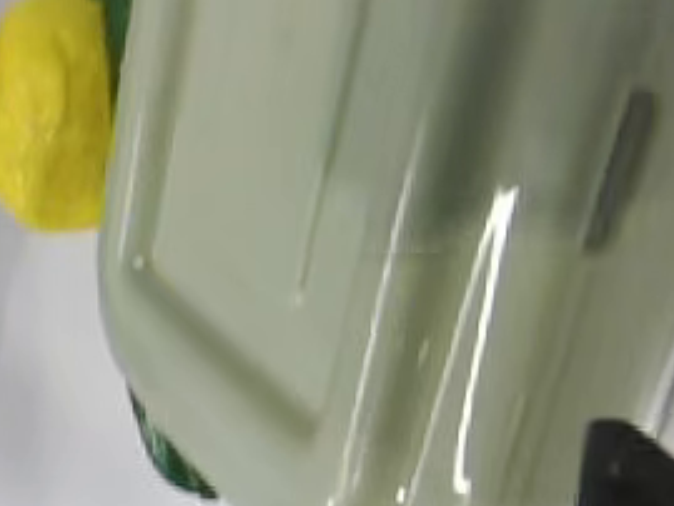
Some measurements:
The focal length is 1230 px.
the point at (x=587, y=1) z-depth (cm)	12.5
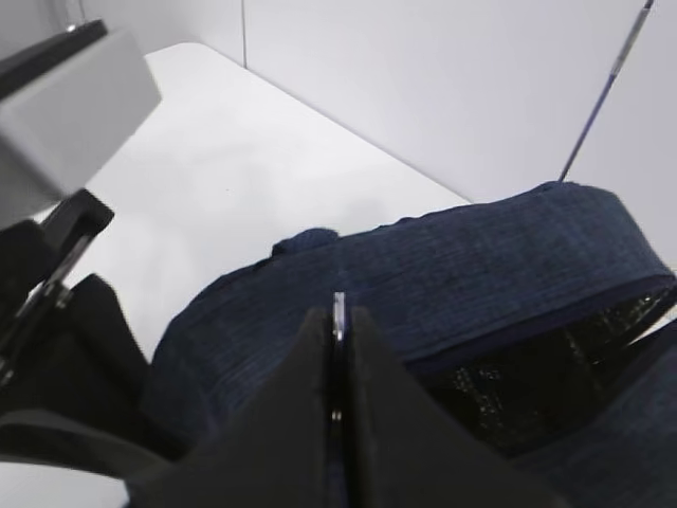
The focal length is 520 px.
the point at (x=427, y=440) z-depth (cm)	7.0
